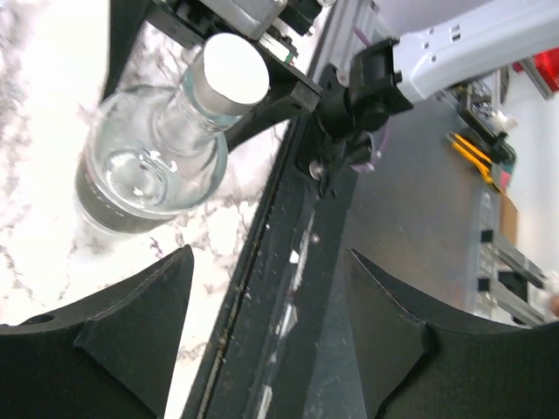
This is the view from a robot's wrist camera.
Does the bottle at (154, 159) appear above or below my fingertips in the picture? above
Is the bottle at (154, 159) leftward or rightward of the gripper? left
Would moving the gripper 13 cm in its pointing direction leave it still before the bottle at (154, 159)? no
